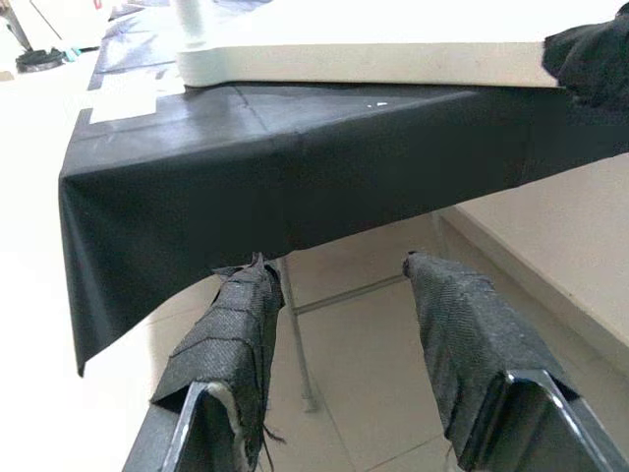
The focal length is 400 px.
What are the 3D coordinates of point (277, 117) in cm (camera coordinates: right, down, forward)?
(-3.2, -9.8, 32.7)

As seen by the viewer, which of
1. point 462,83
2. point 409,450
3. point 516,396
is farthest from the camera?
point 409,450

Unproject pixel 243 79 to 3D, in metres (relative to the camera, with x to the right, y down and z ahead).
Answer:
(-0.074, -0.158, 0.399)

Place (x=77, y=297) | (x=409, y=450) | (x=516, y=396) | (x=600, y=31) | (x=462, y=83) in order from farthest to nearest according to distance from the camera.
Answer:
(x=409, y=450)
(x=462, y=83)
(x=77, y=297)
(x=600, y=31)
(x=516, y=396)

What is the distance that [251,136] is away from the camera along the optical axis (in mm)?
300

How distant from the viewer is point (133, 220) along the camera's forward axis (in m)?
0.280

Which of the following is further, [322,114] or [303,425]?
[303,425]

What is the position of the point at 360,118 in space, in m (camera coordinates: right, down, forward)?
(0.034, -0.092, 0.309)

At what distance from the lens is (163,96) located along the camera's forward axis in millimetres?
388

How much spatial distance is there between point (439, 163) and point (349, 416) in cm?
66.8

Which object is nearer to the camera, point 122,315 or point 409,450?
point 122,315

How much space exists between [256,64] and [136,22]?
1.482ft

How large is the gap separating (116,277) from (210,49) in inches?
9.29

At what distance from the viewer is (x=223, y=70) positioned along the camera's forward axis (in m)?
0.396

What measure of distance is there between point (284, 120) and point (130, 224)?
0.462 feet

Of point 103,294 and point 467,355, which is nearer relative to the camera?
point 467,355

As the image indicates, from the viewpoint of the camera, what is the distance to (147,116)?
1.161 ft

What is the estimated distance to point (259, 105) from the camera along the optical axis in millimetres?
350

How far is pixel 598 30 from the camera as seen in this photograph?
0.175 meters

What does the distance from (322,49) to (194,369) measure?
355mm

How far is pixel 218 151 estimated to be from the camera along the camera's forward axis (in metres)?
0.289

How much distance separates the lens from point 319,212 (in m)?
0.321

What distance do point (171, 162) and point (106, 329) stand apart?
12.3cm
